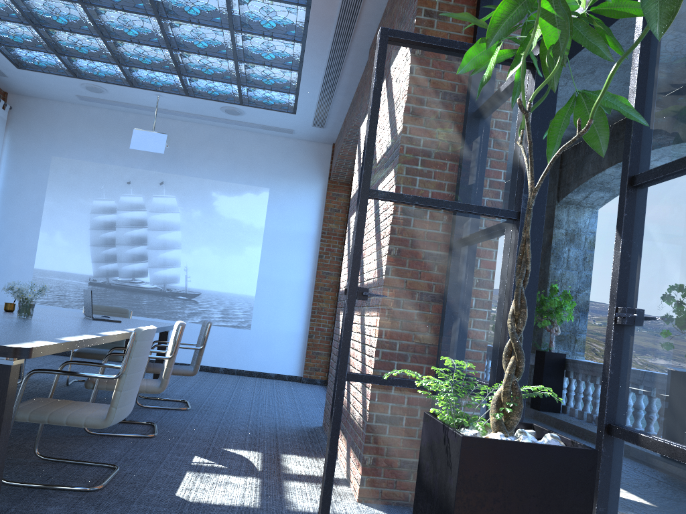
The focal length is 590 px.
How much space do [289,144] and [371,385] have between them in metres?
7.81

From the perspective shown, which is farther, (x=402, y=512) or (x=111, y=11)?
(x=111, y=11)

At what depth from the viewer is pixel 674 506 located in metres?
1.64

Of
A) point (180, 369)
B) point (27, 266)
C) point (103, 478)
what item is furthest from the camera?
point (27, 266)

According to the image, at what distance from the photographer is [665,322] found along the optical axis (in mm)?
1774

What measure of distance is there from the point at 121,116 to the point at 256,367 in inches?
181

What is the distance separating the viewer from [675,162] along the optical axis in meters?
1.79

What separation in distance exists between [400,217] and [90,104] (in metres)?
8.37

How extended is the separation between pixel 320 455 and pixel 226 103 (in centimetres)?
571

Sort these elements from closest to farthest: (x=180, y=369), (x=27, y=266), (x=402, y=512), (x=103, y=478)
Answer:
1. (x=402, y=512)
2. (x=103, y=478)
3. (x=180, y=369)
4. (x=27, y=266)

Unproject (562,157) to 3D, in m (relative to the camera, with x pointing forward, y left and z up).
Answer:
(9.47, -3.50, 1.96)

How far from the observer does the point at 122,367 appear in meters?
3.27

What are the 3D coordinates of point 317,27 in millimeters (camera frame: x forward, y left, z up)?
(6003, 261, 2560)

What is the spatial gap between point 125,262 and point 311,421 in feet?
15.9

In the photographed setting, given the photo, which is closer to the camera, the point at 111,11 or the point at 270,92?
the point at 111,11

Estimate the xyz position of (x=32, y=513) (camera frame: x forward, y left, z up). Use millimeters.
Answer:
(2849, 1490, -1119)

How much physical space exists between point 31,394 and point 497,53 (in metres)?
5.58

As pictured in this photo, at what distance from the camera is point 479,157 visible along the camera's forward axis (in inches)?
110

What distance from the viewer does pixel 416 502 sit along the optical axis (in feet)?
5.24

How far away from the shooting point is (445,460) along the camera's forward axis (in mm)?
1407

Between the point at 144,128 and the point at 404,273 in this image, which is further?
the point at 144,128

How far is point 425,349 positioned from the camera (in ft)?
8.88

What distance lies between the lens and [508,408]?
1490 mm
